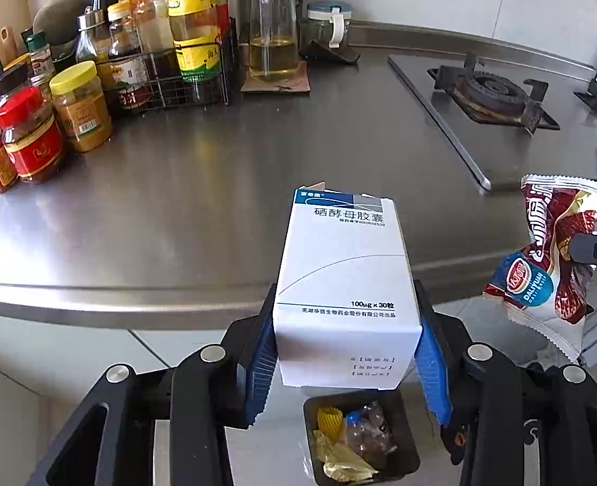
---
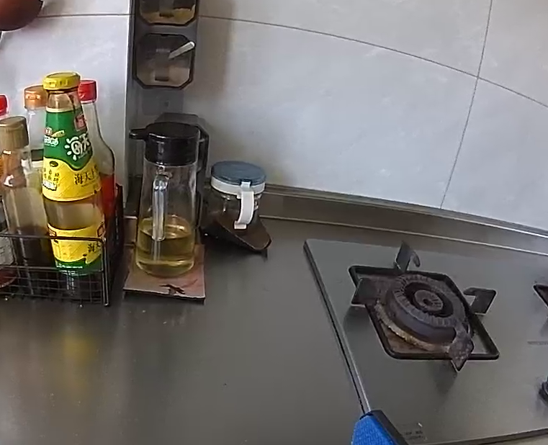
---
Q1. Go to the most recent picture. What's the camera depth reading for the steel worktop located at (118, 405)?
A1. about 0.375 m

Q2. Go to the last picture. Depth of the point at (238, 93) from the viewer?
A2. about 0.696 m

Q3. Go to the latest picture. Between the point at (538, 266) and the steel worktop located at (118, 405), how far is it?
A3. about 0.903 m

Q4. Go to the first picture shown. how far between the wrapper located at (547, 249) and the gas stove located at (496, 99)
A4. about 0.373 m

